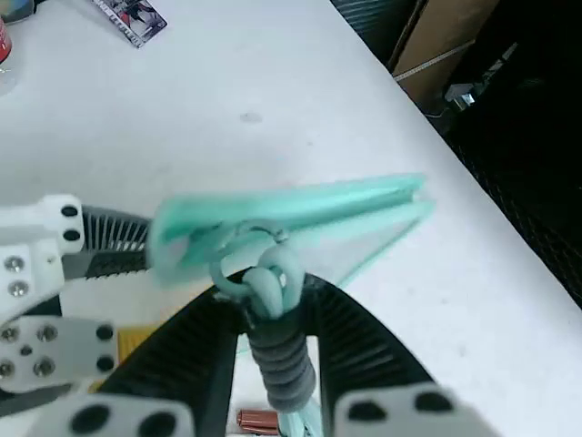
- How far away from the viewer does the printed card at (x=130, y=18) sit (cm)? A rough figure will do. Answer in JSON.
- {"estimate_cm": 43}
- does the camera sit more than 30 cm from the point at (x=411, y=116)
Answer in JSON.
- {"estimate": true}
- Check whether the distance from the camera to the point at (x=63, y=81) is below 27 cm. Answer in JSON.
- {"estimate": false}
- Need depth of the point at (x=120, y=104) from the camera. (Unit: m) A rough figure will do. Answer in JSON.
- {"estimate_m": 0.40}
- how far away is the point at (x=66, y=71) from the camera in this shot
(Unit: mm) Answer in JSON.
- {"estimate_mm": 398}
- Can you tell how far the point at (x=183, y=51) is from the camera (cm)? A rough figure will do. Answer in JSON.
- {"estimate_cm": 45}
